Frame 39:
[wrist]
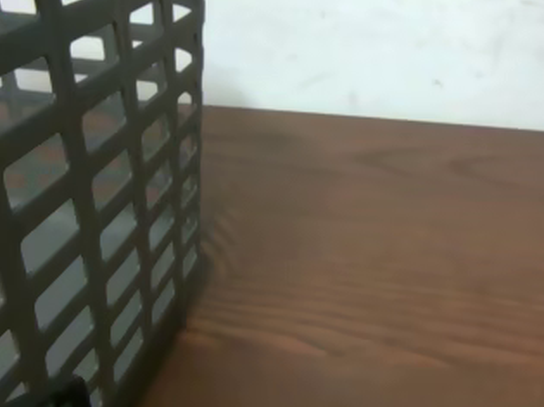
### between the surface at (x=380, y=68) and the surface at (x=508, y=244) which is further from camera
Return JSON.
{"value": "surface at (x=380, y=68)"}

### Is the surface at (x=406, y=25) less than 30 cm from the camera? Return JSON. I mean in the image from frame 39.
{"value": false}

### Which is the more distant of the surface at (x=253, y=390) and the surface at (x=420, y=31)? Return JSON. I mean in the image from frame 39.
{"value": "surface at (x=420, y=31)"}

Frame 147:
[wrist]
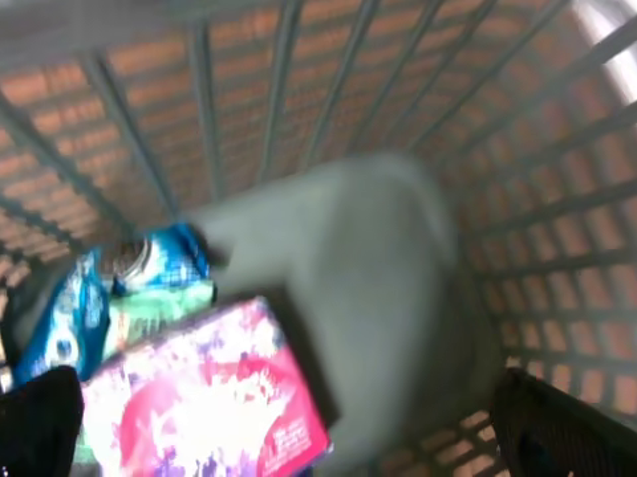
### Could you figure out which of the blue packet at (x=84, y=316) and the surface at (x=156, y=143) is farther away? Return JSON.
{"value": "blue packet at (x=84, y=316)"}

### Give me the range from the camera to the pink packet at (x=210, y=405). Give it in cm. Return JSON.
{"value_cm": 26}

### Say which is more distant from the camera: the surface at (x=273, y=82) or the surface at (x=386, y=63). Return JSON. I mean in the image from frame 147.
{"value": "surface at (x=386, y=63)"}

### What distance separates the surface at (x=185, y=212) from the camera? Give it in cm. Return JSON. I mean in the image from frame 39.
{"value_cm": 31}

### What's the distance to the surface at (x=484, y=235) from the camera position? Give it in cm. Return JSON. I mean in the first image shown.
{"value_cm": 41}

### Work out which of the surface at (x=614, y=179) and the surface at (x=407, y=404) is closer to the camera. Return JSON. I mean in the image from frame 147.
{"value": "surface at (x=614, y=179)"}

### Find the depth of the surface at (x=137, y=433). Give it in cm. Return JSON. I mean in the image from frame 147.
{"value_cm": 24}

